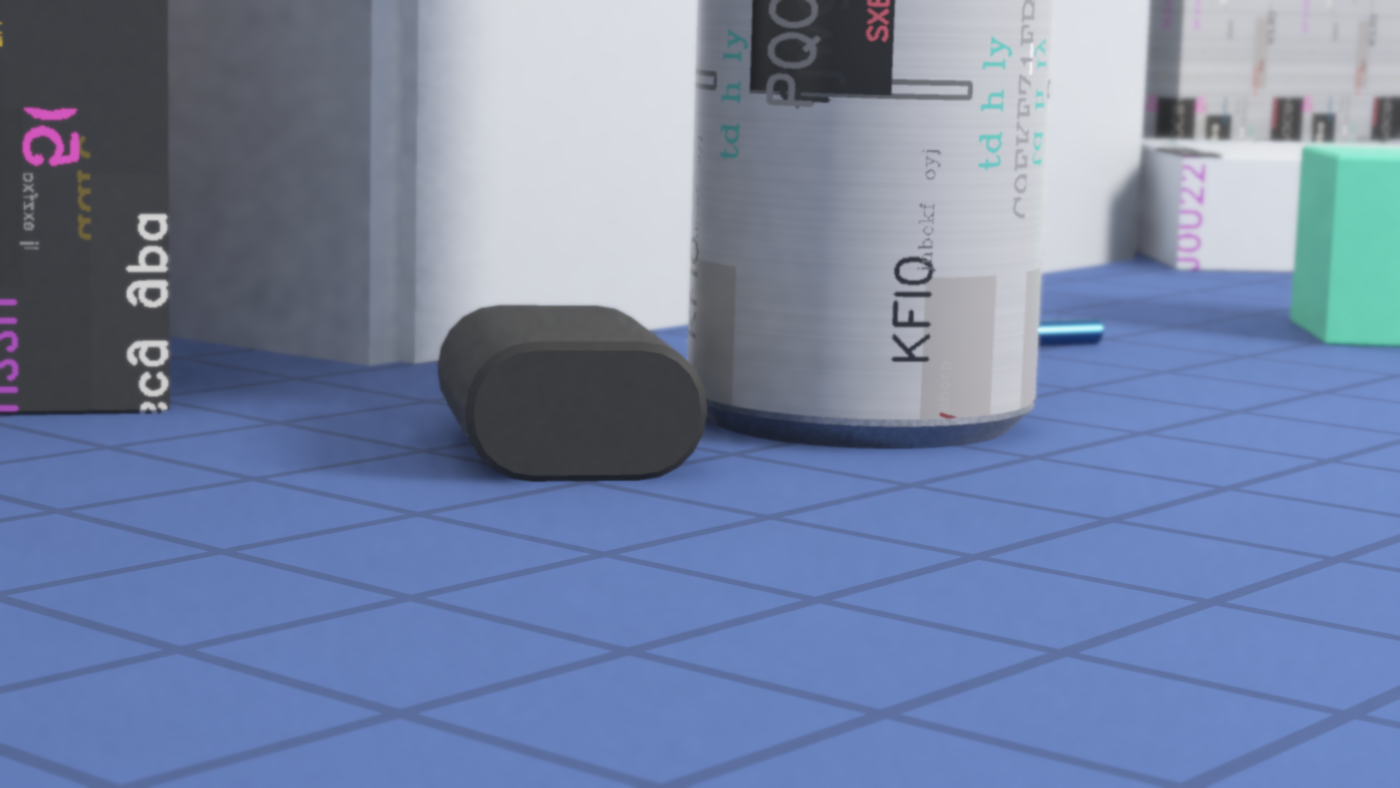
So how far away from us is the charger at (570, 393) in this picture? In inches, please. 12.9 inches
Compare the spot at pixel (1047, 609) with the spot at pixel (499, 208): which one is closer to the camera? the spot at pixel (1047, 609)
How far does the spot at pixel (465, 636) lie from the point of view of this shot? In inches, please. 9.8 inches
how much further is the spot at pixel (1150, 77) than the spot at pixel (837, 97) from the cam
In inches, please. 14.2 inches
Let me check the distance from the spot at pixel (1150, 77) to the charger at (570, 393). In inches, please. 16.5 inches
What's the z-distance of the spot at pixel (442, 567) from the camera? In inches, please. 11.0 inches
